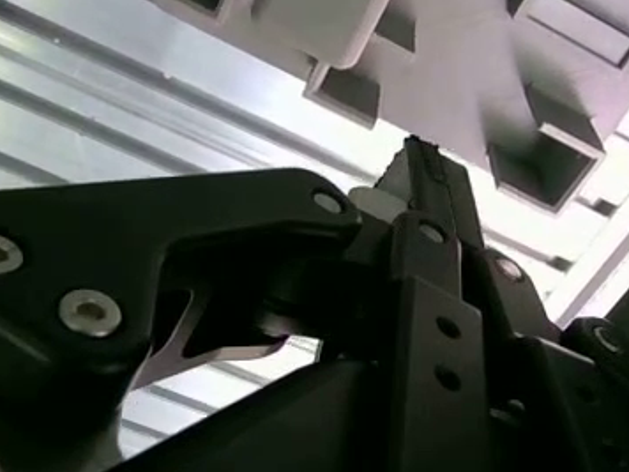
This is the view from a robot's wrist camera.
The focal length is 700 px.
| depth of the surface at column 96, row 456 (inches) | 3.0 |
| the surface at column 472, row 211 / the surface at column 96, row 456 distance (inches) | 3.6 |
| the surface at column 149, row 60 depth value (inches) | 13.2 |
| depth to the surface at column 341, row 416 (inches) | 3.2 |
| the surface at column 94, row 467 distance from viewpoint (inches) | 3.0 |
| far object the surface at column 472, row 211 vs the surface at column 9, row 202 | surface at column 472, row 211 |
